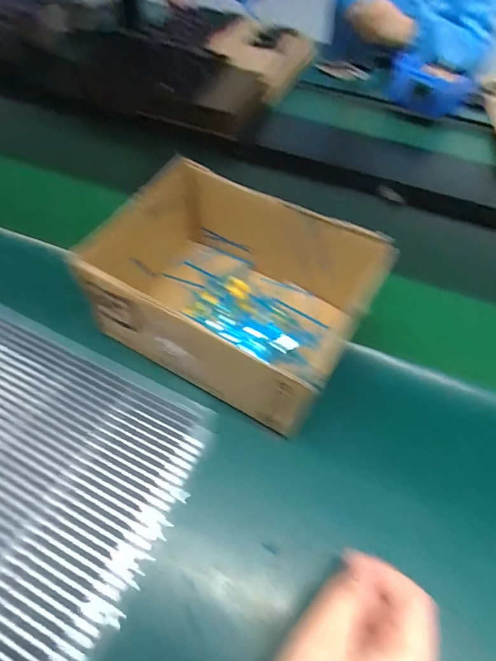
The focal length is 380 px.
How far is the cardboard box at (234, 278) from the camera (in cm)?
33.0
